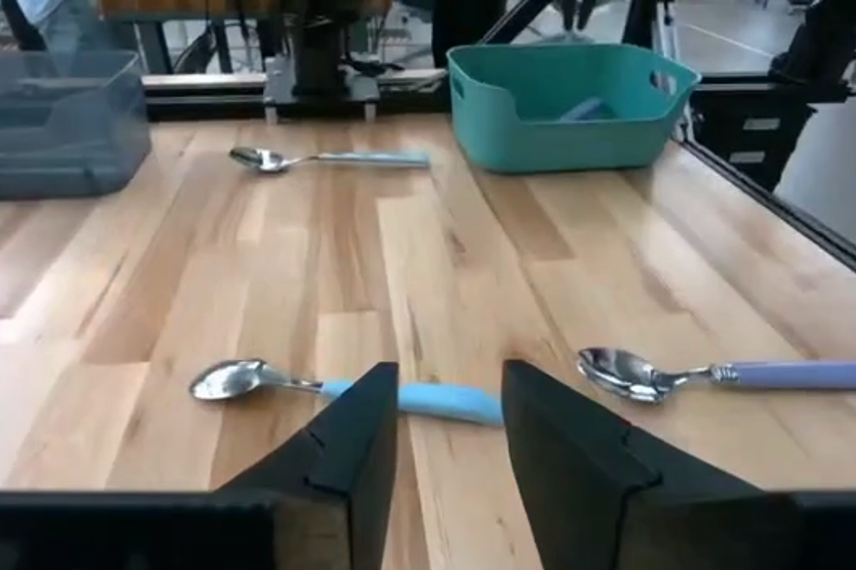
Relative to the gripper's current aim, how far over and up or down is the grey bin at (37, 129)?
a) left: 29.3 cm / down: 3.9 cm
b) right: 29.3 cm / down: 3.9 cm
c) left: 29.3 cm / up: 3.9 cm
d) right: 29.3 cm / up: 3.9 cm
c)
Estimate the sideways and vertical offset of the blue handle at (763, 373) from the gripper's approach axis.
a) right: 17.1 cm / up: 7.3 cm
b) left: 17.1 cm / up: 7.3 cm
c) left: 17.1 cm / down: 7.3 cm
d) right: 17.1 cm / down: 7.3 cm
d)
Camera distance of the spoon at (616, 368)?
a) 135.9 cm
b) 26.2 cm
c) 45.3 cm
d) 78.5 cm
b)
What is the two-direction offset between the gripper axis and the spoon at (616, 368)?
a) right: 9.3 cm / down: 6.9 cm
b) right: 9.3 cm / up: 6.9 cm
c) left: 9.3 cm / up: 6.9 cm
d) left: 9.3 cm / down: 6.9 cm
a)
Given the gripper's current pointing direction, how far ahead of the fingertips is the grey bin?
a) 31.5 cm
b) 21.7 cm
a)
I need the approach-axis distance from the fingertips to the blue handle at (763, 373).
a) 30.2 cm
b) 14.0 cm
b)
